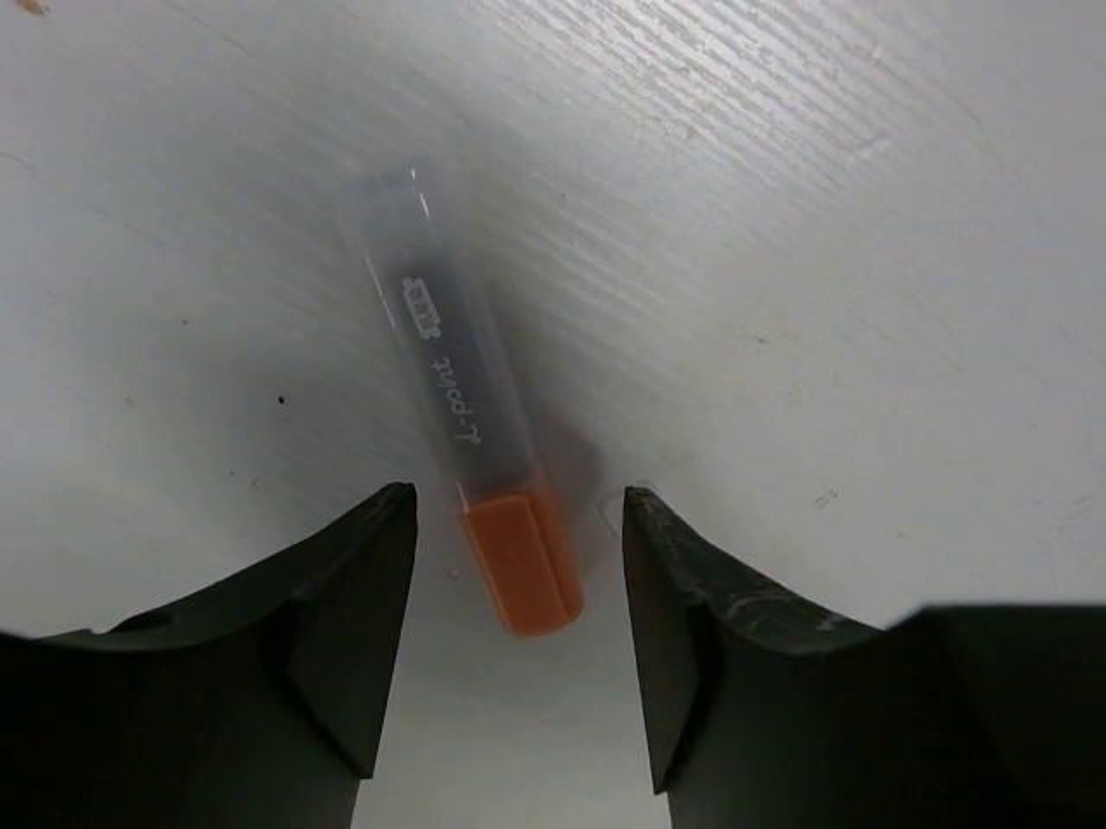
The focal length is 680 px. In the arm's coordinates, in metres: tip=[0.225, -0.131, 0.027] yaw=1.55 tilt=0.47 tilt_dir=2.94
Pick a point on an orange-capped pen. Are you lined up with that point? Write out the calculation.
Orange-capped pen: at (398, 228)
Going straight down, the gripper lands at: (514, 481)
Offset right in the picture ≈ -0.023 m
Offset up in the picture ≈ 0.056 m
Picture right, in the arm's axes = (cos(yaw), sin(yaw)) = (cos(1.55), sin(1.55)) = (0.021, 1.000)
Picture up, in the arm's axes = (-sin(yaw), cos(yaw)) = (-1.000, 0.021)
Move = offset right * picture right + offset up * picture up = -0.023 * (0.021, 1.000) + 0.056 * (-1.000, 0.021) = (-0.056, -0.022) m
New position = tip + move = (0.225, -0.131) + (-0.056, -0.022) = (0.169, -0.153) m
Distance to move = sqrt((-0.056)^2 + (-0.022)^2) = 0.060 m
Lined up (within 0.02 m)? 0.060 >= 0.02, so no
